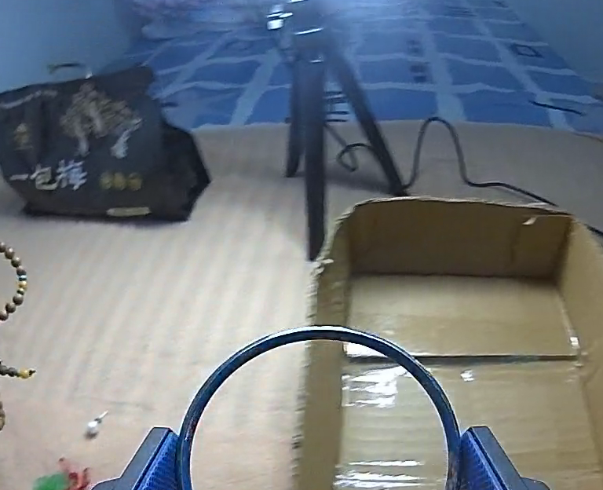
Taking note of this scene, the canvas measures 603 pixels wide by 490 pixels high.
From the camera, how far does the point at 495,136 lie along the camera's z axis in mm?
522

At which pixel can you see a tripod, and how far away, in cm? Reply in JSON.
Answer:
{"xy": [315, 132], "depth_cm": 36.5}

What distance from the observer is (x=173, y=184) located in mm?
426

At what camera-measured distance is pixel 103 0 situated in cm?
99.7

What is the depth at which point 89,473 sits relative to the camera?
0.823 ft

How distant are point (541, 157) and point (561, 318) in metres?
0.253

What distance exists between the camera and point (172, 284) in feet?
1.237

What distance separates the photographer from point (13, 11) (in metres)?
0.720

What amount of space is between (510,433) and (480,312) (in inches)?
3.67

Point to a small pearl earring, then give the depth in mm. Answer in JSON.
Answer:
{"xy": [93, 428], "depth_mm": 273}

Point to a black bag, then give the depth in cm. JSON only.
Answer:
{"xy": [95, 155], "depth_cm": 43.5}

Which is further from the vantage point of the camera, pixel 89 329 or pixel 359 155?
pixel 359 155

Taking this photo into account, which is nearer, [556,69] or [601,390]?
[601,390]

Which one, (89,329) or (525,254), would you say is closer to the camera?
(525,254)

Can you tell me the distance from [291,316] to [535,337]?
16.9cm

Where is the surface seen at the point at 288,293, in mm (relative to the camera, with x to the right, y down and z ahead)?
(-10, 36, 358)

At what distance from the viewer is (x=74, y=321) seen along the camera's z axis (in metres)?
0.356

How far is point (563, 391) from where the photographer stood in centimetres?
25.6

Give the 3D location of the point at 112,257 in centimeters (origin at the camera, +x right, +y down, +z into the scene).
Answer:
(-17.1, 0.8, 41.6)

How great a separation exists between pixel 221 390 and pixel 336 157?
0.973 ft
